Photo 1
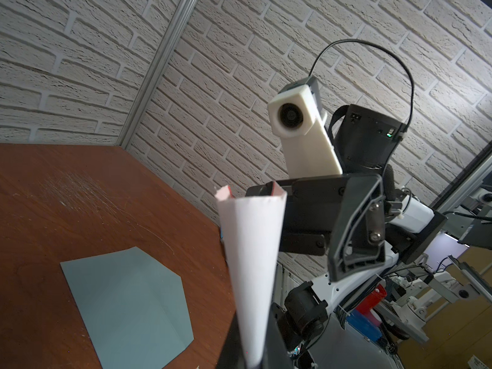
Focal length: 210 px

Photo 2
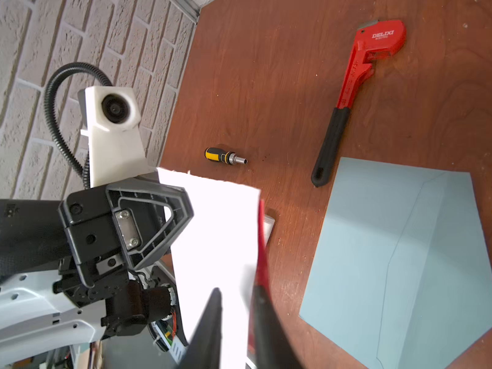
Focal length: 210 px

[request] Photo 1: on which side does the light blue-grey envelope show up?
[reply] Left.
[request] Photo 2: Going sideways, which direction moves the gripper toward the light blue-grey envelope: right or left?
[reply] Right.
